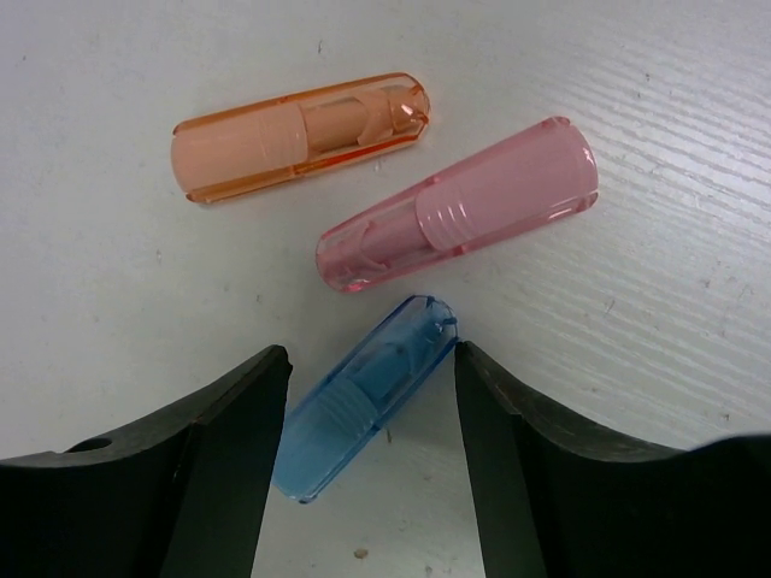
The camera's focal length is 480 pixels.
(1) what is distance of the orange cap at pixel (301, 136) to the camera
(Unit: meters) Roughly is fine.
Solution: Approximately 0.14 meters
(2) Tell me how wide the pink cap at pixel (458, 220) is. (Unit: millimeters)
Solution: Approximately 24 millimeters
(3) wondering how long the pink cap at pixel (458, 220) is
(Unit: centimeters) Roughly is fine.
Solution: Approximately 8 centimeters
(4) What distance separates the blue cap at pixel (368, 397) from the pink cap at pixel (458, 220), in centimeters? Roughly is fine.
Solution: Approximately 6 centimeters
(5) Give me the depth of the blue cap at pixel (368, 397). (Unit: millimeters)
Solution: Approximately 149 millimeters
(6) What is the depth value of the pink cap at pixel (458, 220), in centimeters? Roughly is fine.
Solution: Approximately 13 centimeters
